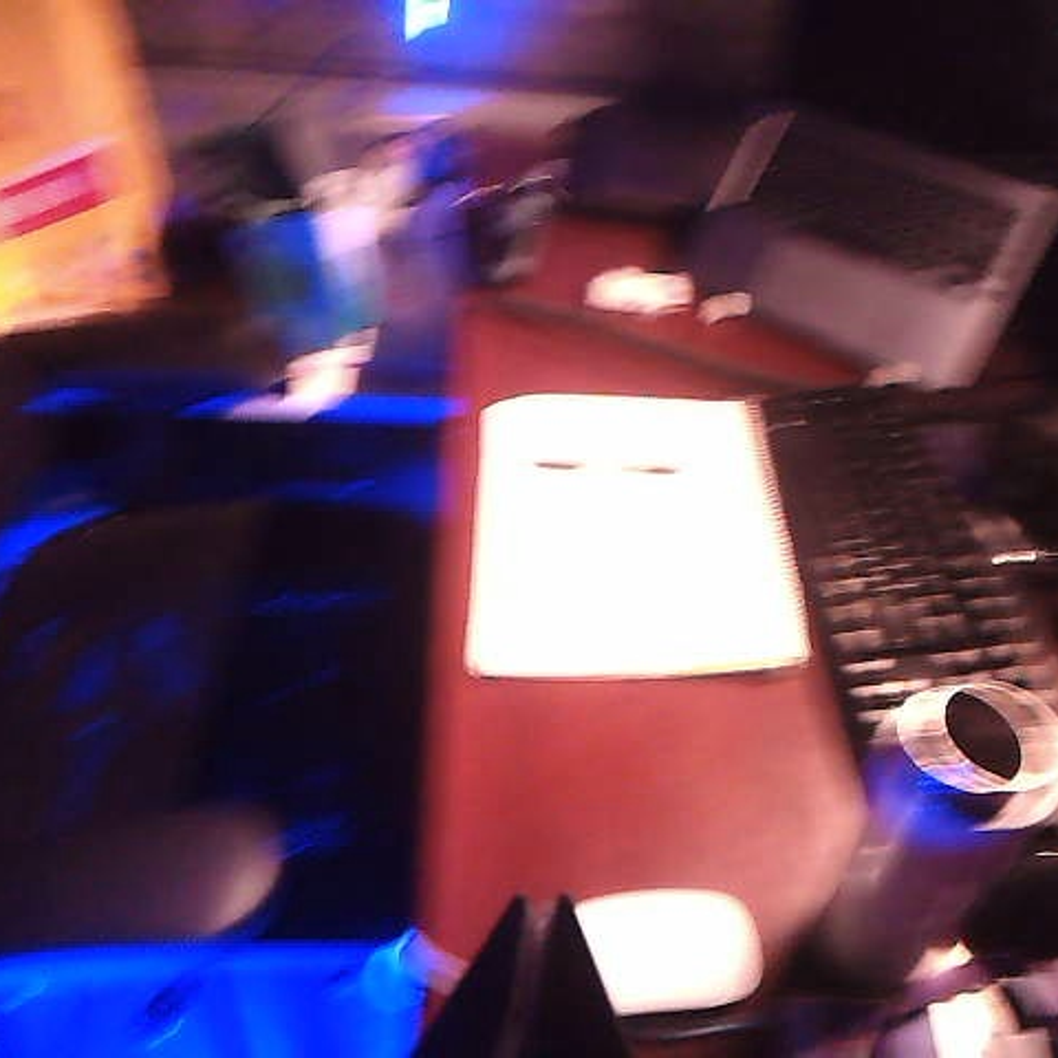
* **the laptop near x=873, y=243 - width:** 22 cm
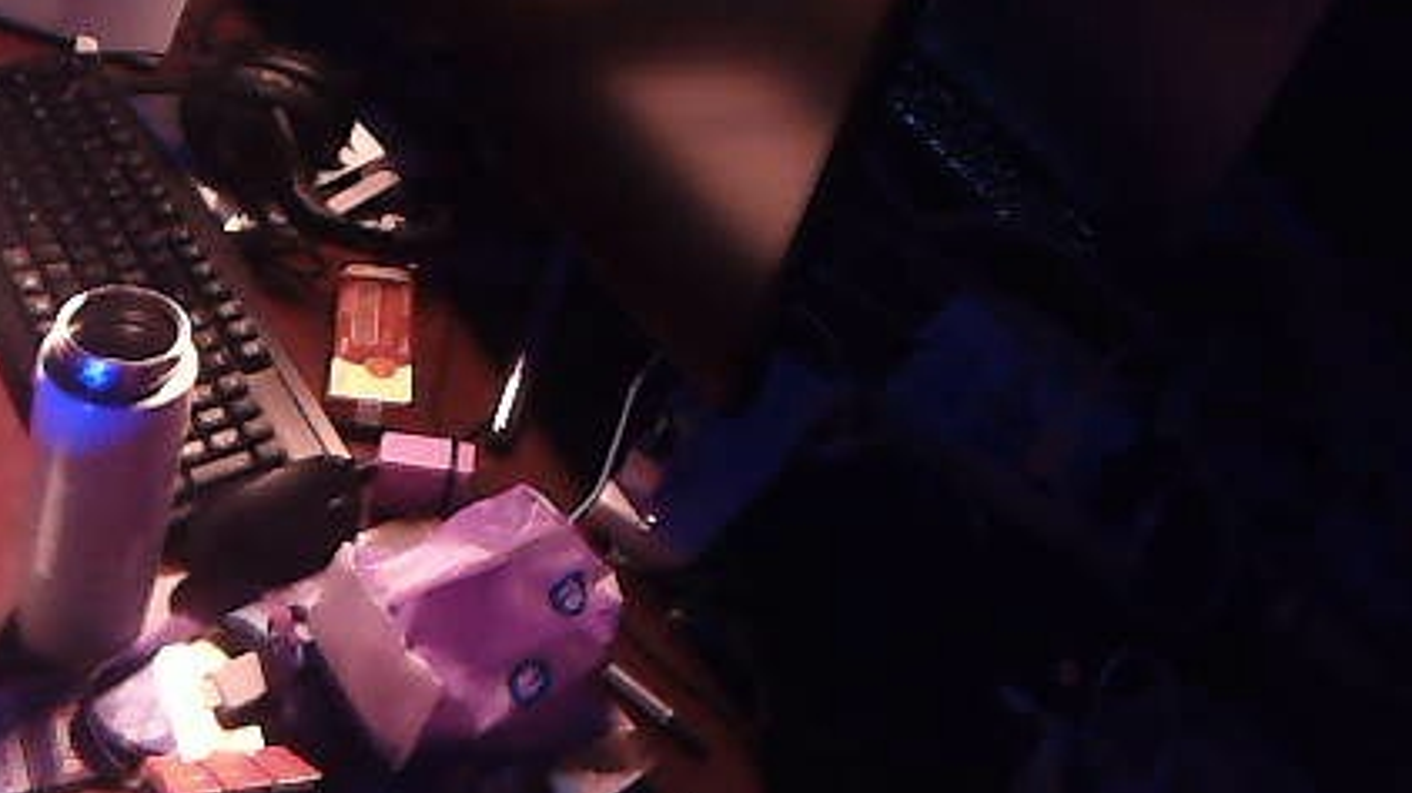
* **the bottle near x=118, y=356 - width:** 6 cm
